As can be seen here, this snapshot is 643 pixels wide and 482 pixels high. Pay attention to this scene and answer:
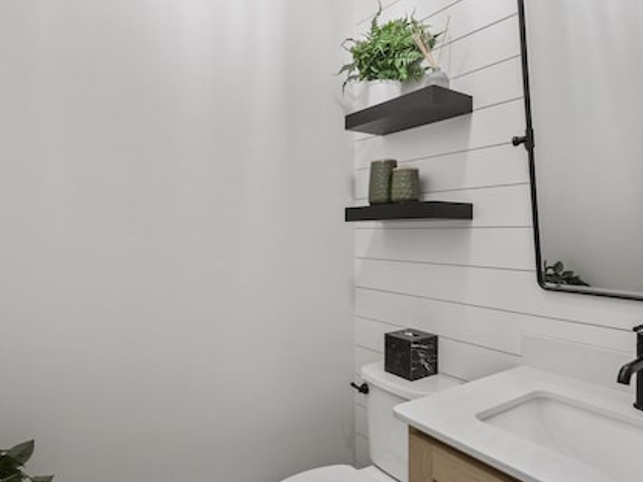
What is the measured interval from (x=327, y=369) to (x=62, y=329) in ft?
3.27

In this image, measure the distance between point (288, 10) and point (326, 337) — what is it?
4.39ft

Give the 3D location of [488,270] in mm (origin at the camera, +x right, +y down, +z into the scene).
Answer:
(535, 94, 1412)

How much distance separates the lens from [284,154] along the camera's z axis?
179cm

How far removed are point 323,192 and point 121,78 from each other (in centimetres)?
84

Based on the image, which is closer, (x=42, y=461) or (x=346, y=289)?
(x=42, y=461)

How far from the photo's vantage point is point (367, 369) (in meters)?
1.64

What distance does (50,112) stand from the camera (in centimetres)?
136

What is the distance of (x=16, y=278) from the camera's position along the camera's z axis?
131 centimetres

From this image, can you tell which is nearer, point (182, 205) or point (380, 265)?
point (182, 205)

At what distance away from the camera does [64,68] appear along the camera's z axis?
1.38m

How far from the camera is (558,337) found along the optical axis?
122 cm

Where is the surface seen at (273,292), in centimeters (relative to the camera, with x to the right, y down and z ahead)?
(-19, 20, 177)

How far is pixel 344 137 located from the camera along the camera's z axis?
6.41 ft

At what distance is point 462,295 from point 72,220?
4.13 feet

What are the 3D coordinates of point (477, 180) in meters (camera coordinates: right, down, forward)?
(0.51, -0.20, 1.45)

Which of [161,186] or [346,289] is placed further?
[346,289]

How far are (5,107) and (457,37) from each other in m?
1.40

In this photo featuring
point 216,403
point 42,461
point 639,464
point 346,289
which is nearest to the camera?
point 639,464

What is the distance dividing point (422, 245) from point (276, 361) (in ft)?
2.38

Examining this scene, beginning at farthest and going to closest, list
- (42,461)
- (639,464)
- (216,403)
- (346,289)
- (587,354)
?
1. (346,289)
2. (216,403)
3. (42,461)
4. (587,354)
5. (639,464)

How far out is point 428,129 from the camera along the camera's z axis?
1.62m

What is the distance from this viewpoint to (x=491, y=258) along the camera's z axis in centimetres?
140
